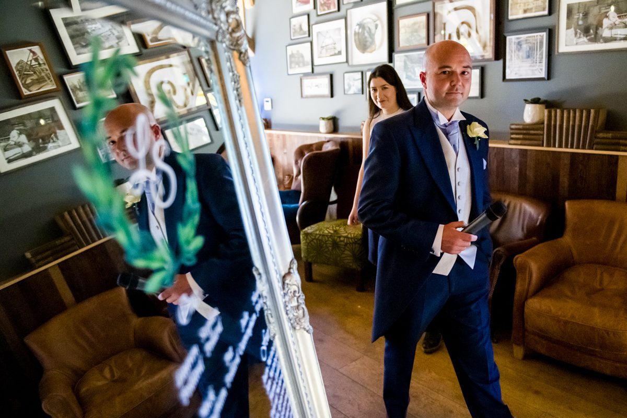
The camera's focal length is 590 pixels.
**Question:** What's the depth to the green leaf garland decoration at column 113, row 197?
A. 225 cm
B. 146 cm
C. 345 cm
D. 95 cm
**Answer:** D.

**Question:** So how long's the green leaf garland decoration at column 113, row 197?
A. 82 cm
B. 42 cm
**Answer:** B.

